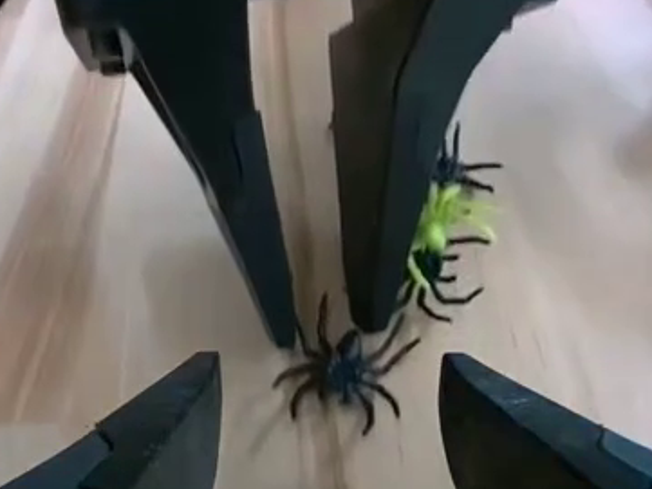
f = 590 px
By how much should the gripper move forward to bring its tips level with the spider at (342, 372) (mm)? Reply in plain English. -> For the fingertips to be even with the spider at (342, 372), the arm must advance 21mm.
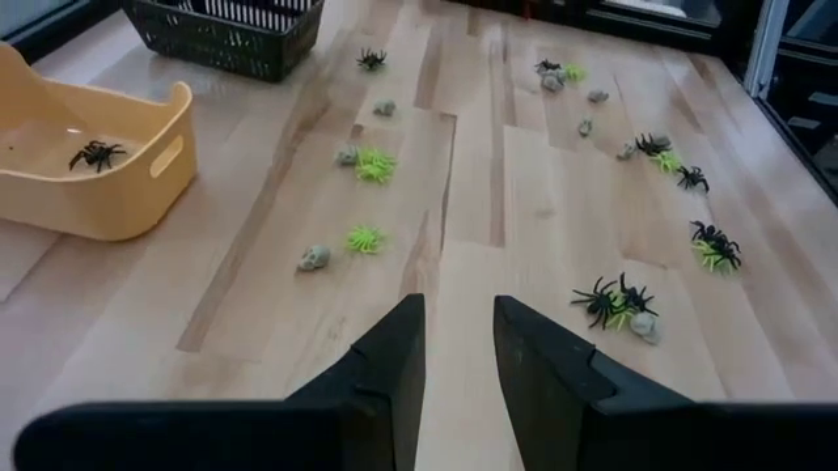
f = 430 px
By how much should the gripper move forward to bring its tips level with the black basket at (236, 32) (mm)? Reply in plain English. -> For the fingertips to be even with the black basket at (236, 32), the arm must advance 285mm.
